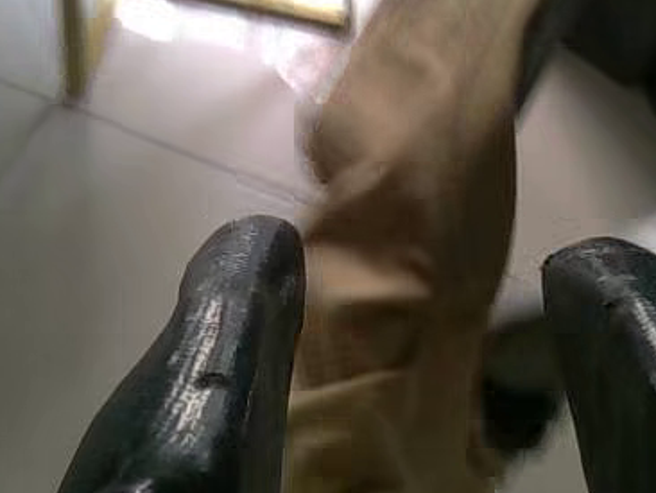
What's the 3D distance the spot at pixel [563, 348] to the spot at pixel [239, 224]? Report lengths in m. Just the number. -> 0.05
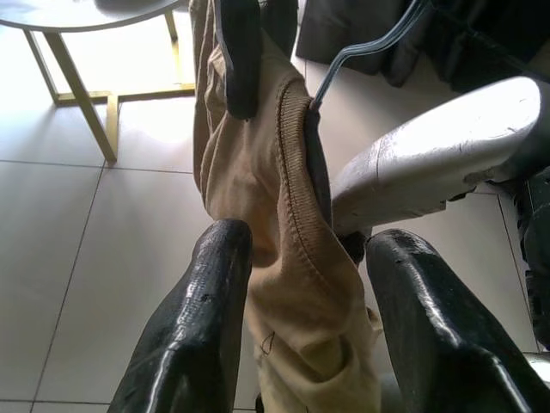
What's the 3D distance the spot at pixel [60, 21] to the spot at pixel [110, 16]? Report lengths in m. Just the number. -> 0.08
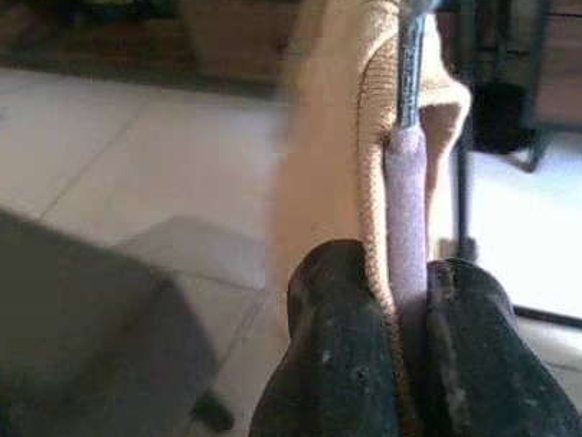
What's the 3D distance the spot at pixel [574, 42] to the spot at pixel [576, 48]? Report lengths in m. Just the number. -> 0.01
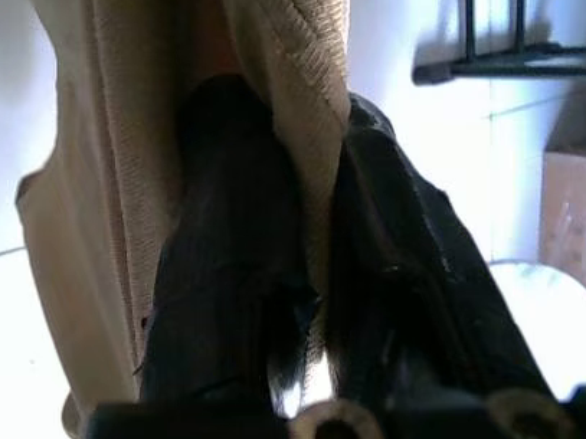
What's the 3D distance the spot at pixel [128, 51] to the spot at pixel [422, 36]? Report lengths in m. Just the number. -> 0.97
